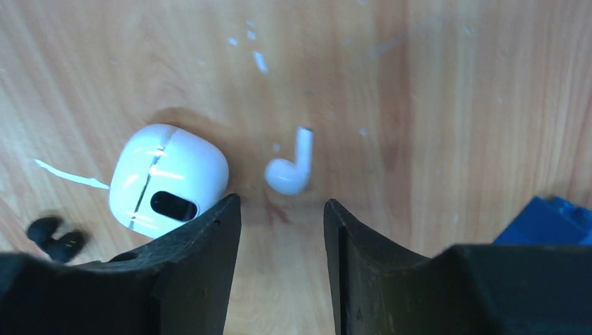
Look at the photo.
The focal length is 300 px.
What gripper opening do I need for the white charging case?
4.2 cm
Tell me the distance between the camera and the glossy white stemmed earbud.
13.7 cm
